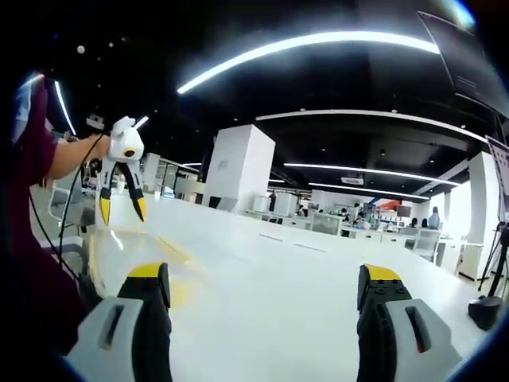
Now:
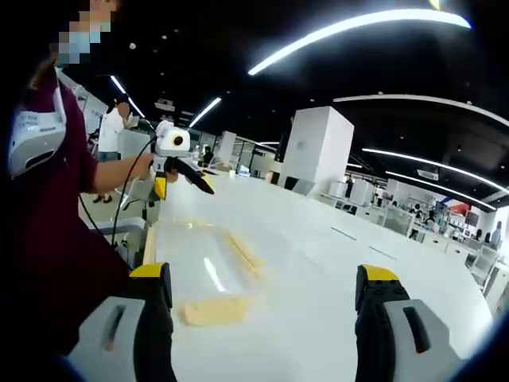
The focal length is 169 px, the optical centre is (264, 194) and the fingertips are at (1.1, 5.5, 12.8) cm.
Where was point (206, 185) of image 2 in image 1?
[138, 207]
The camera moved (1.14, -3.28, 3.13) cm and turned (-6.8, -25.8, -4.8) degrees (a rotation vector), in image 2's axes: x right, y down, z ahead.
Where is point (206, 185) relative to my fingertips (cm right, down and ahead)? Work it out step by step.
Same point in image 1: (138, 207)
Lens distortion: too large to triangulate
Estimated depth ≈ 33.7 cm
Right of the camera ≈ -12.0 cm
Down from the camera ≈ -1.9 cm
Offset = (right, down, depth) - fingertips = (-12.0, -1.9, 33.7) - (1.1, 5.5, 12.8) = (-13.1, -7.4, 20.9) cm
If I closed now, would that point be between the fingertips? no
